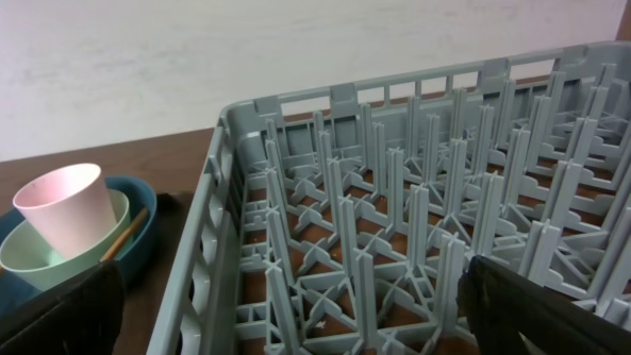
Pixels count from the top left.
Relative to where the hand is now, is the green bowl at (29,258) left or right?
left
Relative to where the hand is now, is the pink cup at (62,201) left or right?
left
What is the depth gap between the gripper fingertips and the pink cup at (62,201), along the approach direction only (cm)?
18.8
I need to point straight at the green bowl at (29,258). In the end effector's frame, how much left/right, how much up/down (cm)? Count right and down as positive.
(-25.8, 15.7)
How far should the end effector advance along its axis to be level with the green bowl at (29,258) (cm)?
19.5
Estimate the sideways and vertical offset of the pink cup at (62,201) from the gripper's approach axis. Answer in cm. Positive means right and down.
(-20.0, 8.6)
